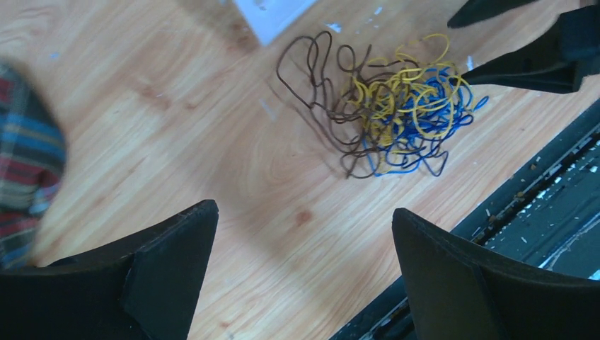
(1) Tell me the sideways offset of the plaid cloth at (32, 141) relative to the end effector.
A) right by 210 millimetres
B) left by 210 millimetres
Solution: B
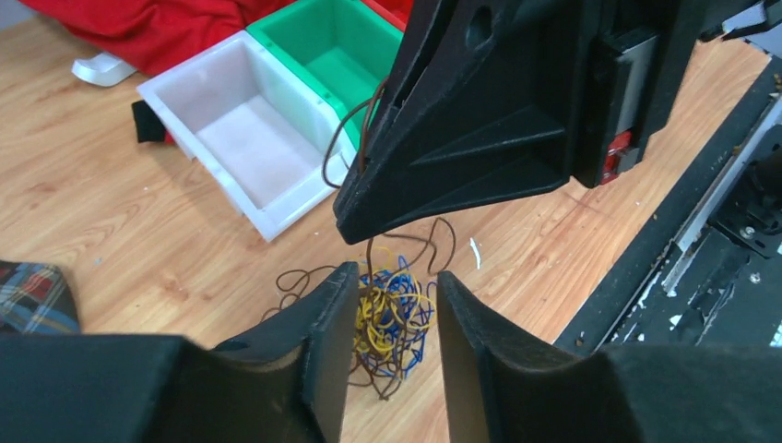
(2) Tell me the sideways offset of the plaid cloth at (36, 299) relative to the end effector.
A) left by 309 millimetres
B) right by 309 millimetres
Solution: A
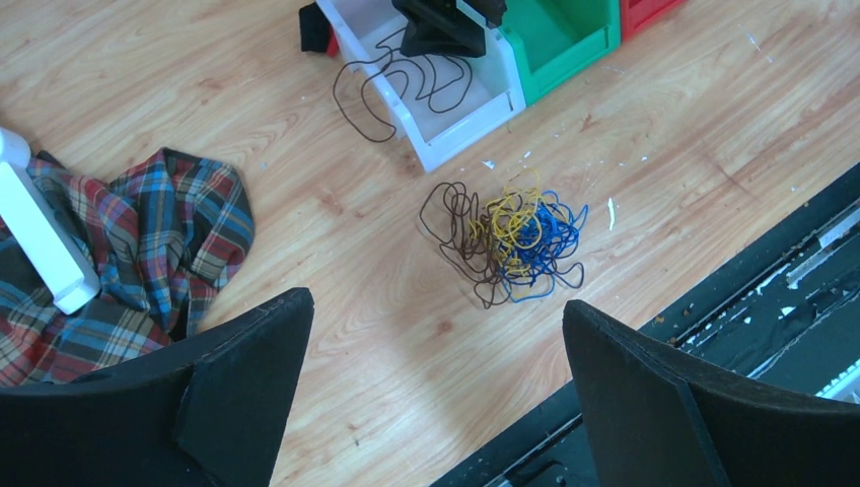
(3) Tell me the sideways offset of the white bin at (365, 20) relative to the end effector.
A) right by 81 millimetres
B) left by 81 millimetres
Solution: B
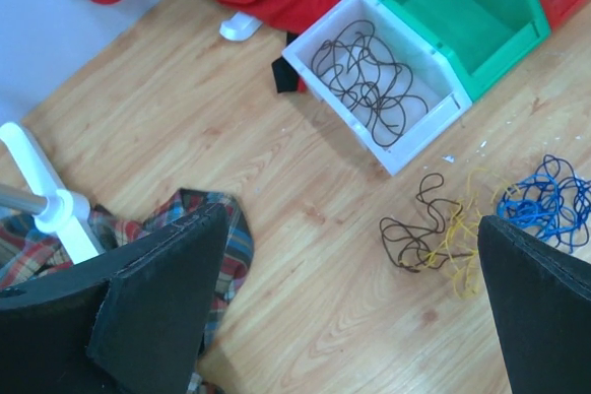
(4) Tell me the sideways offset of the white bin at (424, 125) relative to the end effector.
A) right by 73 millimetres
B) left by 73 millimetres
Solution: A
